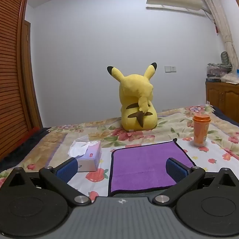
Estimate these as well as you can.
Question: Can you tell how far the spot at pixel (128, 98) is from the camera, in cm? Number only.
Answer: 83.0

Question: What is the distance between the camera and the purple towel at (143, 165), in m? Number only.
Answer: 0.450

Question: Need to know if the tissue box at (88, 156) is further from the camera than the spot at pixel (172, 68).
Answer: No.

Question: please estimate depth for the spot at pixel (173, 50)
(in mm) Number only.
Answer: 1636

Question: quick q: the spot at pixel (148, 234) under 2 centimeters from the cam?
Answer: No.

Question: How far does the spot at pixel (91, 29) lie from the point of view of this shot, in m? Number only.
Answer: 1.534

